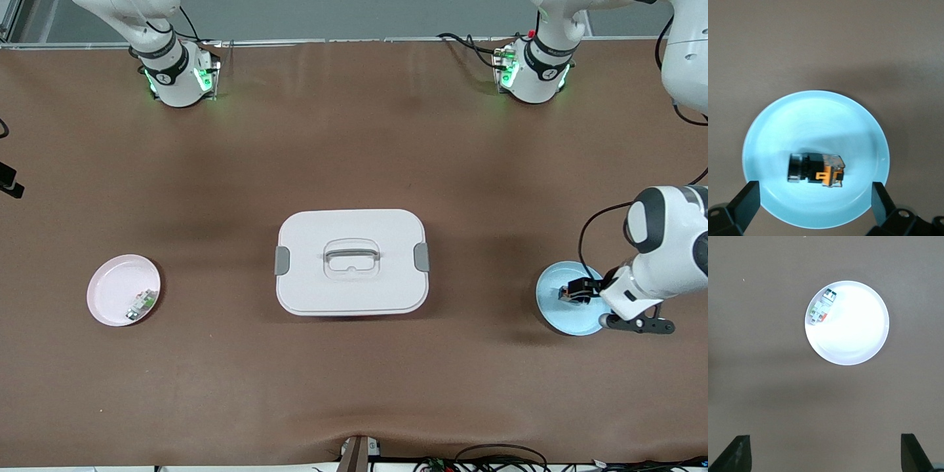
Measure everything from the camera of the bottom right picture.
How far left or right, up or down, and forward or back must the fingertips move to reach the pink plate at (x=854, y=342), in cm?
Answer:
The fingertips need to go 4.2 cm to the right, 2.1 cm up and 41.6 cm forward.
